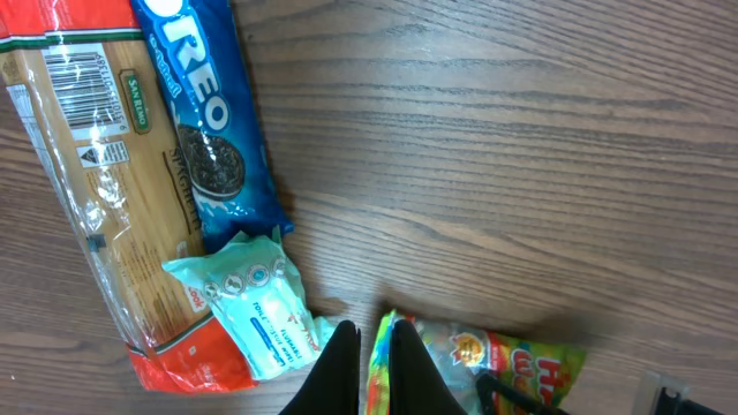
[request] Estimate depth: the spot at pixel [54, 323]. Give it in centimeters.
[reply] That's 28.6 centimeters.
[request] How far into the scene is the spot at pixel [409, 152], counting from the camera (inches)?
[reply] That's 9.9 inches.
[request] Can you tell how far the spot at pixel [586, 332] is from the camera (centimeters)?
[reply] It's about 32.1 centimeters away.
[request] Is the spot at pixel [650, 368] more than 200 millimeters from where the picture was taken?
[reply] yes
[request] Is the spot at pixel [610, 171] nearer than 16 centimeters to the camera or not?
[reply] no
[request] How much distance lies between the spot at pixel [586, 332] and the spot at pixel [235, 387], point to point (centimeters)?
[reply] 28.9 centimeters or so.
